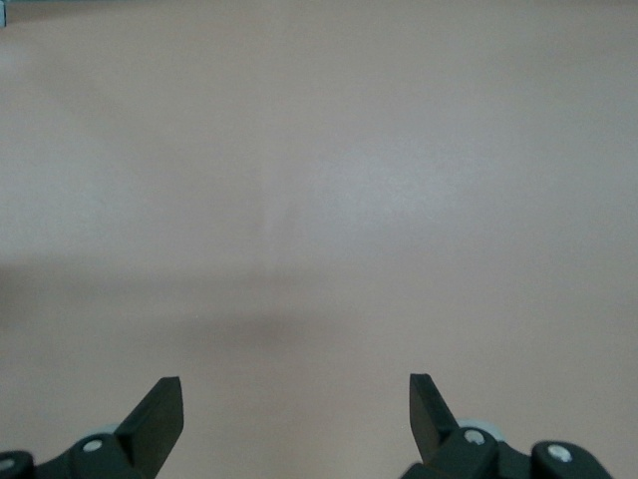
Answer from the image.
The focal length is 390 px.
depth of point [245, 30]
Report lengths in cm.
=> 61.6cm
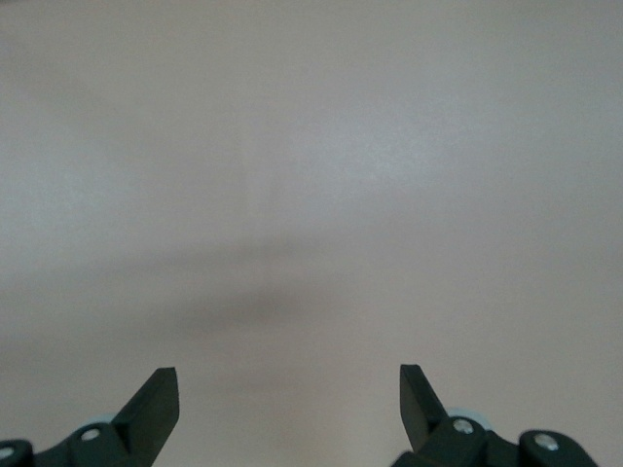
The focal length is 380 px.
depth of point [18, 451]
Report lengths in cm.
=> 9.6cm
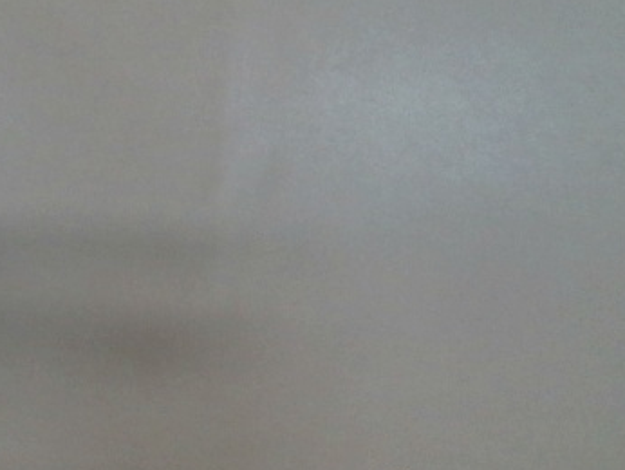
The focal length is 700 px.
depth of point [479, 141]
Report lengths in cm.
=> 62.3cm
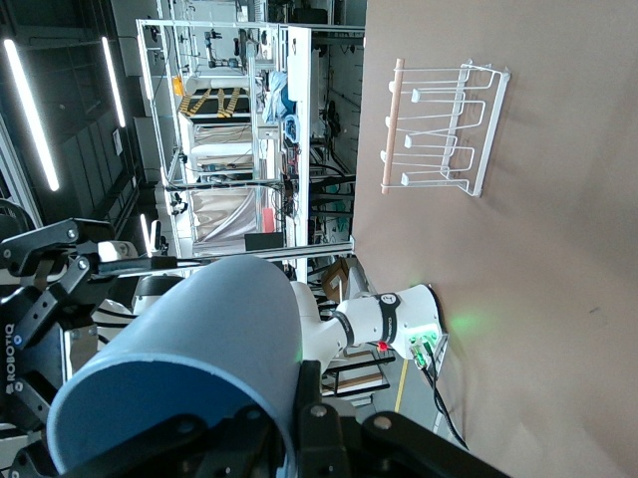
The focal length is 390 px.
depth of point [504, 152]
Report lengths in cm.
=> 67.0cm
